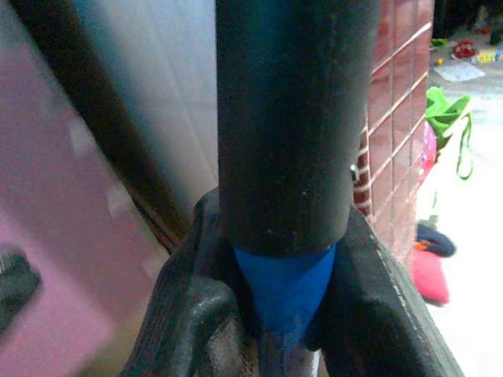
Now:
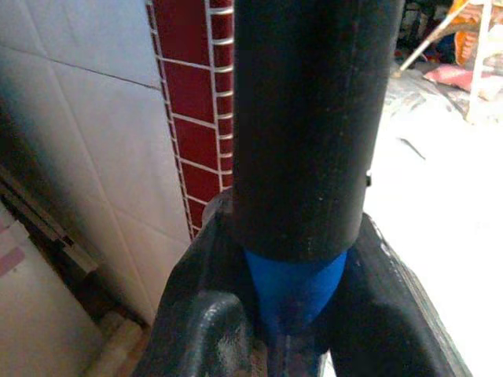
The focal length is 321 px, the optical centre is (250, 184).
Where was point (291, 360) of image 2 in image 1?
on the gripper
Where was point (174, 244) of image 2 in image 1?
hidden
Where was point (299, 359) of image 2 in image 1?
on the gripper
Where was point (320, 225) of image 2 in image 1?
on the gripper
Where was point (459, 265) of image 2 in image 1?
out of view
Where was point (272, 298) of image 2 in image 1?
on the gripper
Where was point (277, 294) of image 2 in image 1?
on the gripper
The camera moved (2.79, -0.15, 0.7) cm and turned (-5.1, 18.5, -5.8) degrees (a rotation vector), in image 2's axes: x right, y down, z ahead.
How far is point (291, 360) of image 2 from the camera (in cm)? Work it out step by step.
In image 1: it moves with the camera, so can't triangulate
Depth ≈ 7.0 cm
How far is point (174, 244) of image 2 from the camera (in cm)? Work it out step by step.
In image 1: hidden, so can't triangulate
Depth ≈ 45.0 cm
